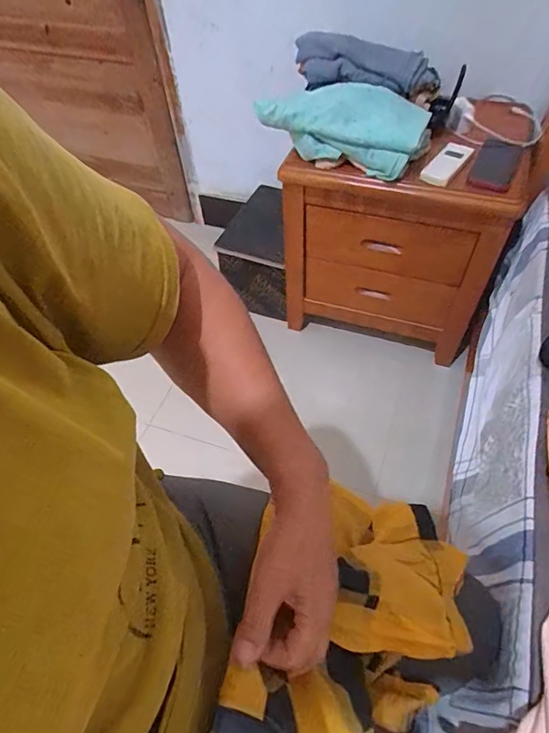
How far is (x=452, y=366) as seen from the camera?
1.181 m

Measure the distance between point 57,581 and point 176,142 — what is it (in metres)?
1.625

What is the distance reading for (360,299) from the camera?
3.791ft

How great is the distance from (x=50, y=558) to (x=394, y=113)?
3.041 ft

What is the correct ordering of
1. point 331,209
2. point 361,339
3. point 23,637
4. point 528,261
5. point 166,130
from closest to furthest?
point 23,637
point 528,261
point 331,209
point 361,339
point 166,130

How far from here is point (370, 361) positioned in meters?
1.269

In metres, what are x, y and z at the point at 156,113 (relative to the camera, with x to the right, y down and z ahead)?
(-0.386, -0.825, 1.483)

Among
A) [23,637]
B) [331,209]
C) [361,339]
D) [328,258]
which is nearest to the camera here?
[23,637]

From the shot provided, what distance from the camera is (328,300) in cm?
119.8

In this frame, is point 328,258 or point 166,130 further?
point 166,130

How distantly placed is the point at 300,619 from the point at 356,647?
4.63 inches

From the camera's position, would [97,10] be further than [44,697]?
Yes

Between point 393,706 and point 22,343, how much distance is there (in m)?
0.444

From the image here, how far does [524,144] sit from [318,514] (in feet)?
3.171

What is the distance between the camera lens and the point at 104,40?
4.447 feet

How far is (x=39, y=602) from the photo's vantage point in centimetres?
16.1

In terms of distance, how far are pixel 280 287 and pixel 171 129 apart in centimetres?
72.1

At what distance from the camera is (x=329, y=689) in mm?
343

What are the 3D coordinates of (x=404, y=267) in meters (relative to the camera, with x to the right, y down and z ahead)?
(0.299, -0.226, 1.022)

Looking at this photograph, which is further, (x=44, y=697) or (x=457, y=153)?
(x=457, y=153)

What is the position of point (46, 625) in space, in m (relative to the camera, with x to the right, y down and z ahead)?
(-0.086, 0.097, 0.161)

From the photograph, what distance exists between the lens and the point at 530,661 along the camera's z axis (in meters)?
0.421

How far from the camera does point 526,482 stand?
0.550 meters
